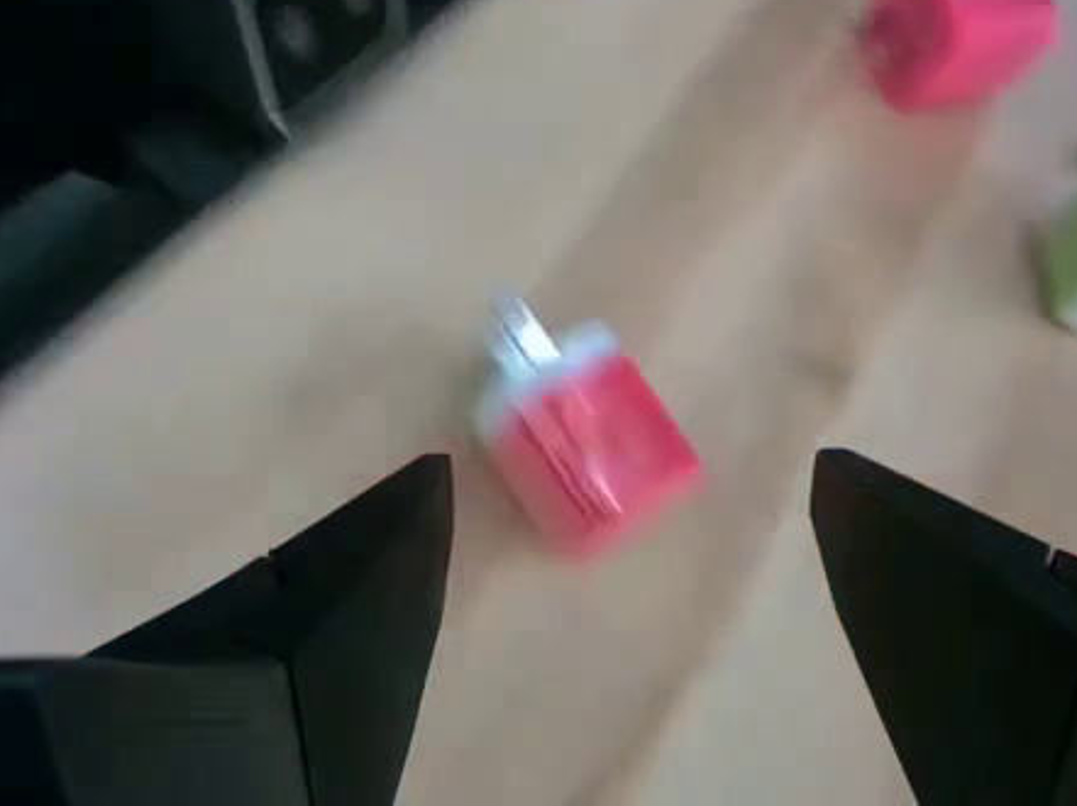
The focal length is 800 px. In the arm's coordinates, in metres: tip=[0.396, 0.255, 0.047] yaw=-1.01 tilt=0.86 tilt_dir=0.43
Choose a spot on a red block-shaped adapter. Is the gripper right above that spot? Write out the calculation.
Red block-shaped adapter: pixel (587, 443)
Going straight down, the gripper lands at: (584, 584)
Offset right in the picture ≈ -0.005 m
Offset up in the picture ≈ 0.018 m
Picture right, in the arm's axes = (cos(yaw), sin(yaw)) = (cos(-1.01), sin(-1.01)) = (0.532, -0.847)
Picture up, in the arm's axes = (-sin(yaw), cos(yaw)) = (0.847, 0.532)
Move = offset right * picture right + offset up * picture up = -0.005 * (0.532, -0.847) + 0.018 * (0.847, 0.532) = (0.013, 0.014) m
New position = tip + move = (0.396, 0.255) + (0.013, 0.014) = (0.409, 0.269) m
Distance to move = sqrt(0.013^2 + 0.014^2) = 0.019 m
Lined up (within 0.02 m)? 0.019 < 0.02, so yes
